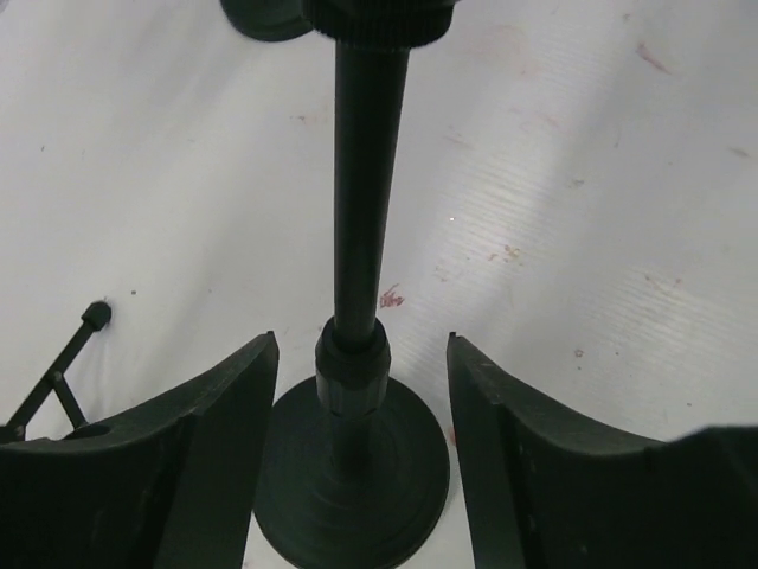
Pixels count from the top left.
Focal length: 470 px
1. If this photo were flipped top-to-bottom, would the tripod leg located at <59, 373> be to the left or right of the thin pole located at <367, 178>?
left
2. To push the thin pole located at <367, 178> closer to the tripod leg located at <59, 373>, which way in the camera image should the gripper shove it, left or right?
left
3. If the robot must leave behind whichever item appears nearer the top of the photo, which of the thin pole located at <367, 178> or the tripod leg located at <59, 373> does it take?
the tripod leg
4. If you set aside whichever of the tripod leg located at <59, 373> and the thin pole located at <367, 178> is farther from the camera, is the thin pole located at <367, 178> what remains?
yes
